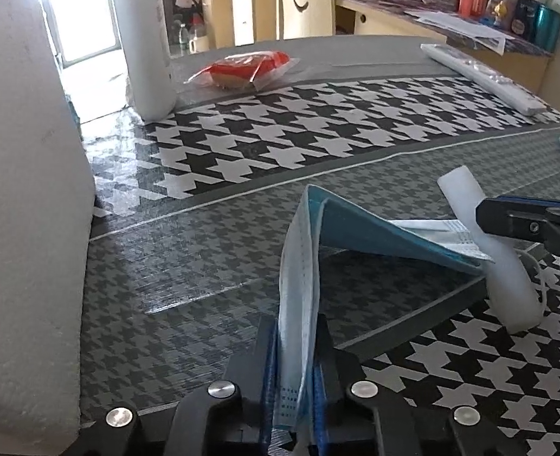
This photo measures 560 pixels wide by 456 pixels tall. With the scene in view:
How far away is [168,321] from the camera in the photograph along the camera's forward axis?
0.14 m

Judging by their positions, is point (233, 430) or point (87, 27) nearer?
point (233, 430)

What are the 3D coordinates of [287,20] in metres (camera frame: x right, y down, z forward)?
(0.020, -0.786, 1.091)

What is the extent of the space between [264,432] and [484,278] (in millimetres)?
139

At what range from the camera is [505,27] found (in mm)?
729

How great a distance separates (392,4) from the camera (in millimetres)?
745

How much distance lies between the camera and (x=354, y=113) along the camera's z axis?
25.9cm

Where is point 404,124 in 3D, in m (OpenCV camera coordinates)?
(0.101, -0.085, 0.251)

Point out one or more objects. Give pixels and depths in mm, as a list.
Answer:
- red snack packet (242, 70): 278 mm
- houndstooth tablecloth (266, 132): 240 mm
- white pump bottle (142, 18): 195 mm
- blue surgical face mask (304, 273): 105 mm

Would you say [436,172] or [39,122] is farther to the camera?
[436,172]

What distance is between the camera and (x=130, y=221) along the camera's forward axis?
180mm

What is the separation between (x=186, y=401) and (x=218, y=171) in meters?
0.16

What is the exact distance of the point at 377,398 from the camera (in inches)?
2.78

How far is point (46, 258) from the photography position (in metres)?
0.12

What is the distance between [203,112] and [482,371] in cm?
26.6

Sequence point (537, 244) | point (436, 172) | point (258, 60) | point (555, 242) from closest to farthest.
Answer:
point (555, 242) → point (537, 244) → point (436, 172) → point (258, 60)

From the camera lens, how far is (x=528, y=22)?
2.202 ft
